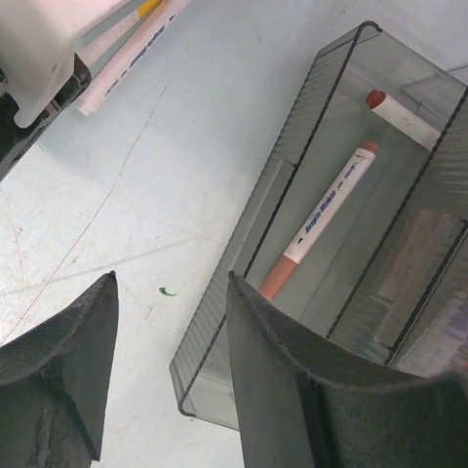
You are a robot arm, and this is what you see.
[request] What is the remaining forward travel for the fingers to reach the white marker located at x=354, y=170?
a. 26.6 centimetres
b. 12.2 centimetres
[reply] b
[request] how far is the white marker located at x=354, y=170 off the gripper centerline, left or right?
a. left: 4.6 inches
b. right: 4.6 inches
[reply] b
